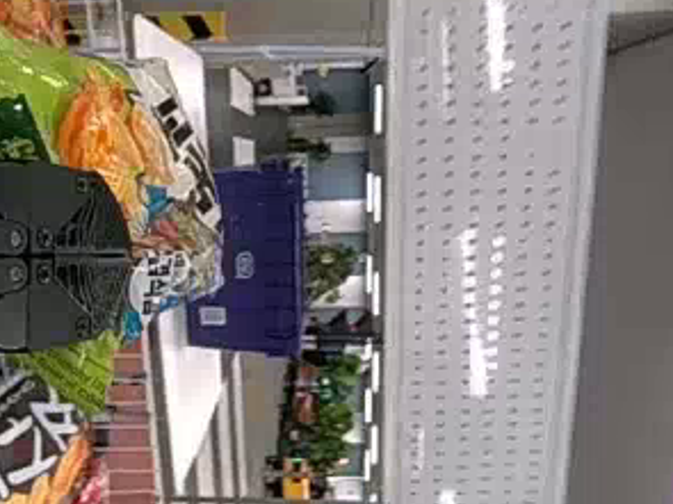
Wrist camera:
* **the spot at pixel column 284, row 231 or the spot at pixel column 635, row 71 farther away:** The spot at pixel column 635, row 71.
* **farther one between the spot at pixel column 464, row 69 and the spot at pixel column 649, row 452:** The spot at pixel column 649, row 452.
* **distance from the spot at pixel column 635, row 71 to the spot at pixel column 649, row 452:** 1.8 meters.
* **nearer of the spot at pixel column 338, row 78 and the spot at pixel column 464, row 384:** The spot at pixel column 464, row 384.
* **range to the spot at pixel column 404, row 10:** 0.4 meters.
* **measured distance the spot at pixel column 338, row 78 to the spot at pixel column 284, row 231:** 10.5 meters.
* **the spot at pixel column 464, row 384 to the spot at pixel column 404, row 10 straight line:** 0.4 meters.
